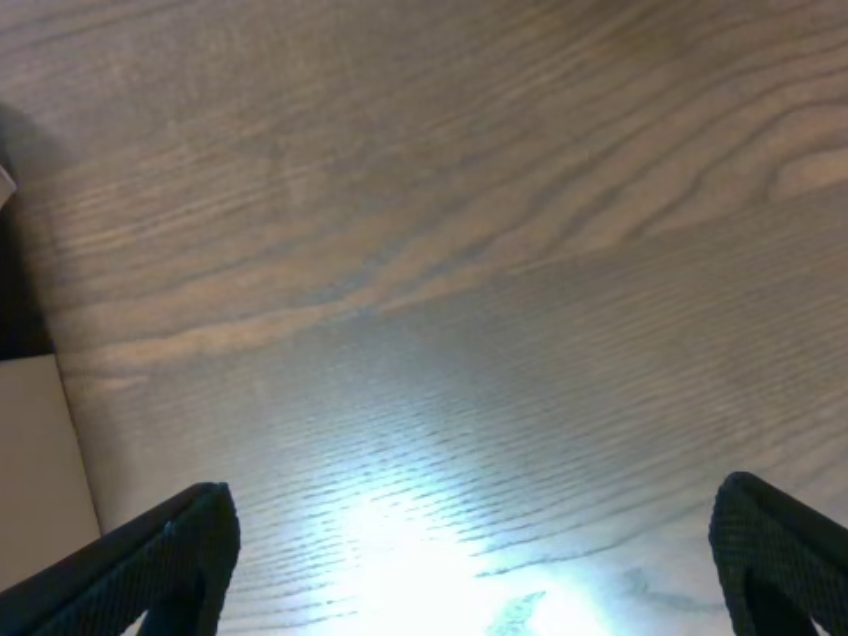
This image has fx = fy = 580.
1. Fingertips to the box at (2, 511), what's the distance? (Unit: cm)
30.1
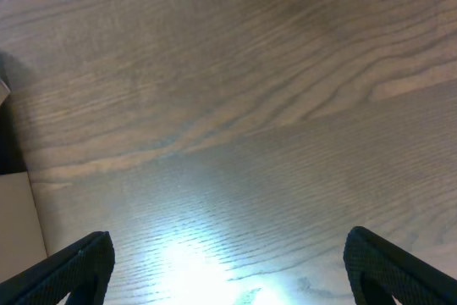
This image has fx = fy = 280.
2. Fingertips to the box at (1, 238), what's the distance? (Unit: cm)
30.3
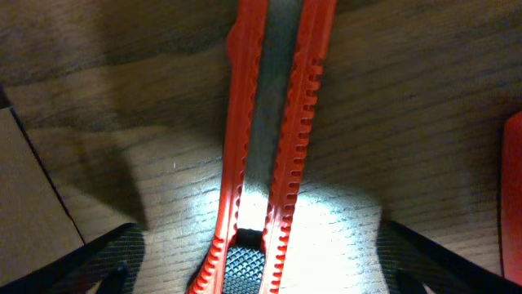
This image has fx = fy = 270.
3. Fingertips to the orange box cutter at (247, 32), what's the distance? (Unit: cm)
7.0
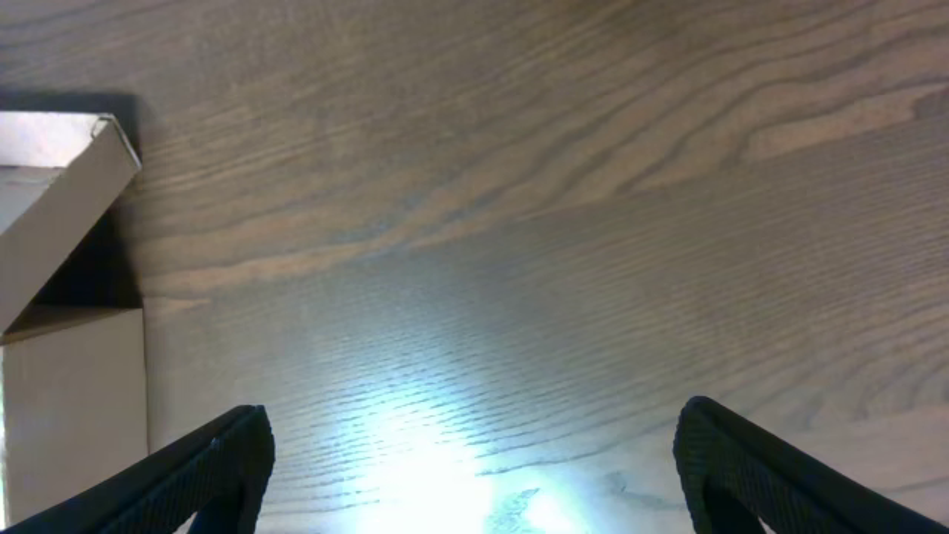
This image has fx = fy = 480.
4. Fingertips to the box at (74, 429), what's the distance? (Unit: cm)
29.9
